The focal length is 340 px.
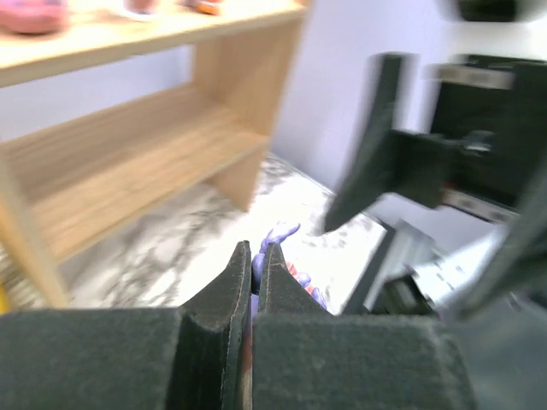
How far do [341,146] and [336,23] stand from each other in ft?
0.889

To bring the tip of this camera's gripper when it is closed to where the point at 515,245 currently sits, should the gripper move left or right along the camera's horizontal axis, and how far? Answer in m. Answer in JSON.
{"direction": "right", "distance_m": 0.115}

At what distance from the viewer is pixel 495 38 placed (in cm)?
18.4

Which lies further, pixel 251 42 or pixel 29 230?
pixel 251 42

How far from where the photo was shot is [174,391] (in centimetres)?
3.7

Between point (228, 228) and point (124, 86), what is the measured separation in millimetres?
428

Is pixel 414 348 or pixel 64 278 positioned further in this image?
pixel 64 278

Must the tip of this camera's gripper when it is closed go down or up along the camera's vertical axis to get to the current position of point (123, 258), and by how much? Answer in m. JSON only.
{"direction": "down", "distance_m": 0.071}

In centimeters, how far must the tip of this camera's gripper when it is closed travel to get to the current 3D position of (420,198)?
14.6

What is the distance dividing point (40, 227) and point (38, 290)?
0.177 metres

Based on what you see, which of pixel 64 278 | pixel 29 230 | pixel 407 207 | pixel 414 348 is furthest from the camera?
pixel 407 207

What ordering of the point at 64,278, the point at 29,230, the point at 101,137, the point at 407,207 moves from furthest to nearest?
the point at 407,207 → the point at 64,278 → the point at 101,137 → the point at 29,230

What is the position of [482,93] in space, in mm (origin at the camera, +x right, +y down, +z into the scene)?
(121, -68, 193)

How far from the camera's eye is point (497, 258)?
15.1 centimetres

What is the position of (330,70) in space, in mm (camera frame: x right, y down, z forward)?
(120, -305, 733)

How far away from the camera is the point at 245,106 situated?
58.4 centimetres

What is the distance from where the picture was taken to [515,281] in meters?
0.159

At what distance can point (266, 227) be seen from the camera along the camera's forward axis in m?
0.734

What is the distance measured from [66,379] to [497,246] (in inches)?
6.87

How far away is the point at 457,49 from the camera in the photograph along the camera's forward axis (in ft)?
0.657

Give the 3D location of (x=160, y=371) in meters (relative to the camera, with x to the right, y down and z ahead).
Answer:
(-0.012, 0.016, 0.033)

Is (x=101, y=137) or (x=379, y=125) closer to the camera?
(x=379, y=125)

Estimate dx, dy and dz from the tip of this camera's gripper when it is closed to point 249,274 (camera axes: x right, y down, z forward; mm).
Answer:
(-2, 2, -44)

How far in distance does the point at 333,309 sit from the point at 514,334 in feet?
1.352

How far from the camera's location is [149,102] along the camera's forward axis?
0.567 metres

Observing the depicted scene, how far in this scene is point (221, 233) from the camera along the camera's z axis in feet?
2.277

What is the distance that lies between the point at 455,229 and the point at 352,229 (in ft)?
0.775
